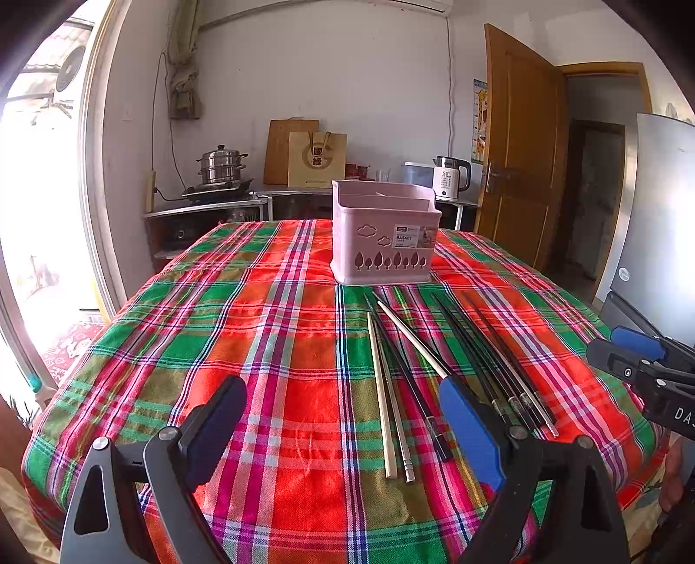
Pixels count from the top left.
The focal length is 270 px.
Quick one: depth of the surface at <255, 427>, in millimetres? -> Estimated at 169 mm.
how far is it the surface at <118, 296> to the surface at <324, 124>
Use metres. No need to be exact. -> Approximately 1.57 m.
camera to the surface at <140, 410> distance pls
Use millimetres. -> The depth is 162 mm.
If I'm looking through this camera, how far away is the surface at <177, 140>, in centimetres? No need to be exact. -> About 126 cm.
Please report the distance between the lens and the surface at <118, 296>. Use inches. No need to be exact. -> Somewhere near 41 in.
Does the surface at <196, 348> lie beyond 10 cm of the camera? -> yes
